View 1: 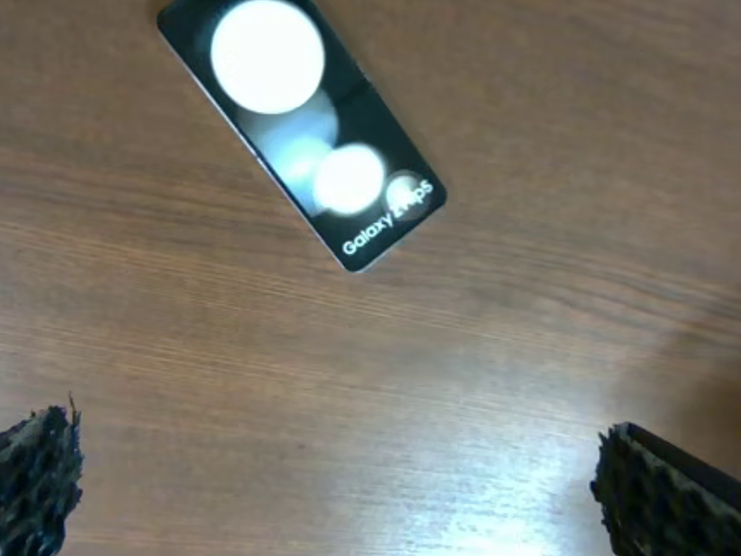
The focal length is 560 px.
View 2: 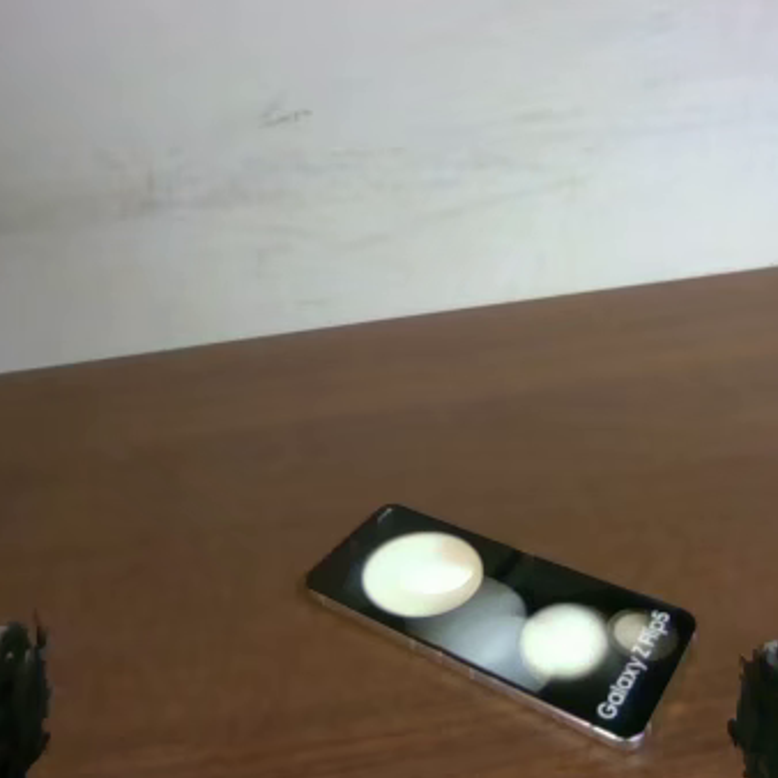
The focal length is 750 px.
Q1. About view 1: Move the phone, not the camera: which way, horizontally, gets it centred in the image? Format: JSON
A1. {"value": "right"}

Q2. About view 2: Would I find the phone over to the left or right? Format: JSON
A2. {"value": "right"}

